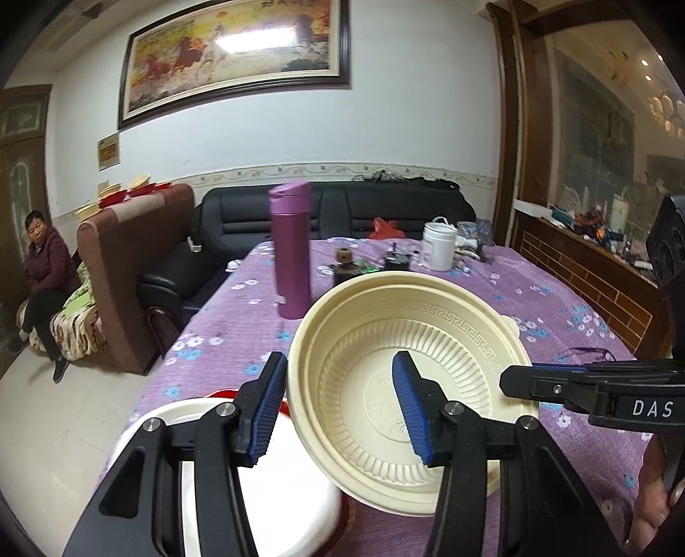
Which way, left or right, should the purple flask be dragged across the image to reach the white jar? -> right
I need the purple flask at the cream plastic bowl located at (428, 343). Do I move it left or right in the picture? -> right
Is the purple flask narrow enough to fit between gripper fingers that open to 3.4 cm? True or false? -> False
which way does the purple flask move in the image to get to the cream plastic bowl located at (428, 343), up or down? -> down
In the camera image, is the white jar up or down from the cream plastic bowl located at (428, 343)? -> up
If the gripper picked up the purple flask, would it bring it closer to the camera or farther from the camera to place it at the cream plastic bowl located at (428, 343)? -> closer
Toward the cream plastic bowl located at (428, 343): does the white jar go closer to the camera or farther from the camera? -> closer
